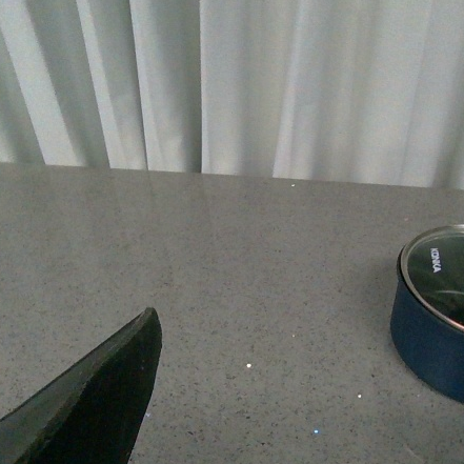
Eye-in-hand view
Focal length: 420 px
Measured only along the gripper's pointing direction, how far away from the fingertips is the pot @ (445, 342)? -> 0.171 metres
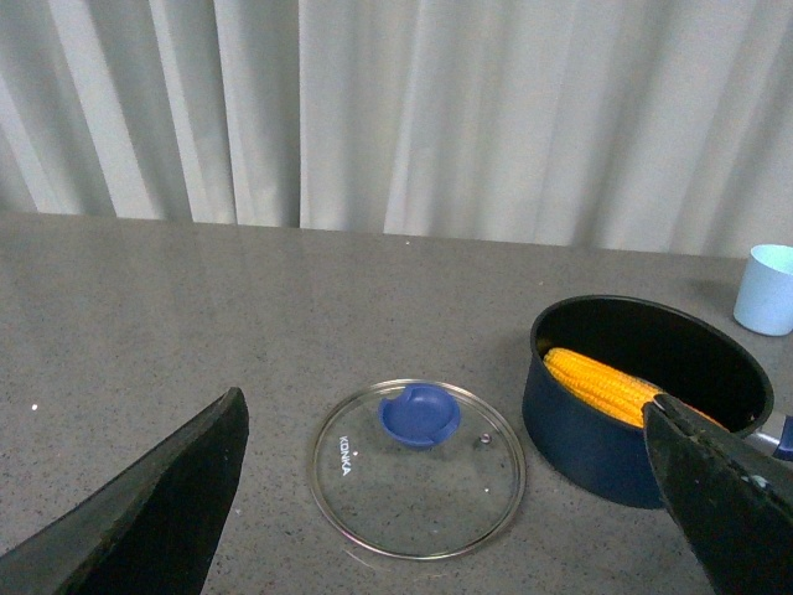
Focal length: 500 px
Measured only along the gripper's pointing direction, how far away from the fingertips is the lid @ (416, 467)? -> 0.190 metres
